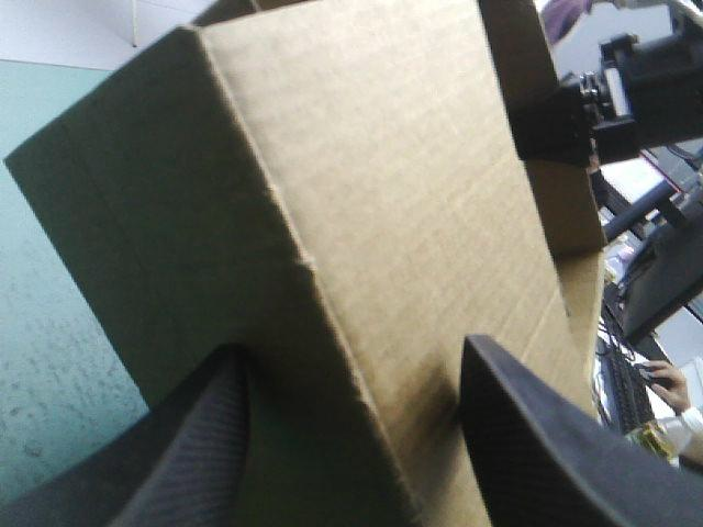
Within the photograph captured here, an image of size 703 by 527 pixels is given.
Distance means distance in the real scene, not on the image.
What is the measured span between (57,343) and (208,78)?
0.330m

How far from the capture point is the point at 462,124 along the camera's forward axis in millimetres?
171

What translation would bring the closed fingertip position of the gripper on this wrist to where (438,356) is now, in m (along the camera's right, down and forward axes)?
(0.020, -0.003, 0.007)

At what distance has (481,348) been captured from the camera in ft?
0.351

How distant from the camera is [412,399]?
0.114 m

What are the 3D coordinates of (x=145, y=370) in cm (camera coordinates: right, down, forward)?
(-5.4, 3.6, 14.6)

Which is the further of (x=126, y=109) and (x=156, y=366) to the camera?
(x=156, y=366)

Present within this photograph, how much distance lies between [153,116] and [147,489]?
0.065 meters

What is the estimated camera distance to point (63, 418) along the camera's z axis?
1.078 feet

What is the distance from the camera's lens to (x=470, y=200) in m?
0.164

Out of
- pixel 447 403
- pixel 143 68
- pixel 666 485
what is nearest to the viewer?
pixel 666 485

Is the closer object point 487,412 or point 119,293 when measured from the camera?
point 487,412

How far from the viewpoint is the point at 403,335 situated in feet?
0.383

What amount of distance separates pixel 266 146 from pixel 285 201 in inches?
0.40

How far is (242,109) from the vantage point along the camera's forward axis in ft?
0.299

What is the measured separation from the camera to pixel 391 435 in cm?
10.6

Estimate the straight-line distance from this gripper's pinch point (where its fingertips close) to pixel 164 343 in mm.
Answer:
49

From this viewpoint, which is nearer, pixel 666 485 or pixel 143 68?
pixel 666 485

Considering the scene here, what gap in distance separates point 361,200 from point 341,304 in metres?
0.025

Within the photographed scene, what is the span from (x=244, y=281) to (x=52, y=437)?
11.03 inches

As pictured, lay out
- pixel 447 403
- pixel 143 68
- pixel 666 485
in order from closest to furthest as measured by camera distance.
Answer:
1. pixel 666 485
2. pixel 143 68
3. pixel 447 403

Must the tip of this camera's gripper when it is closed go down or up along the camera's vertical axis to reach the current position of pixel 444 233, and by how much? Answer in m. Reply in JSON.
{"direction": "up", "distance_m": 0.032}

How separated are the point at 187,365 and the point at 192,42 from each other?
7.7 cm

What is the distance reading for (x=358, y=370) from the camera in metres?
0.102

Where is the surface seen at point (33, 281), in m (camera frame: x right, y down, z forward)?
(-0.216, 0.031, 0.378)

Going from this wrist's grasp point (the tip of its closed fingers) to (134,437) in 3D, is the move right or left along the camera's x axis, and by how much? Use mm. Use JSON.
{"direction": "left", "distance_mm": 33}

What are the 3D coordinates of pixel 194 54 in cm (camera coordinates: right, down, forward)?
(-2.5, -3.0, 9.0)
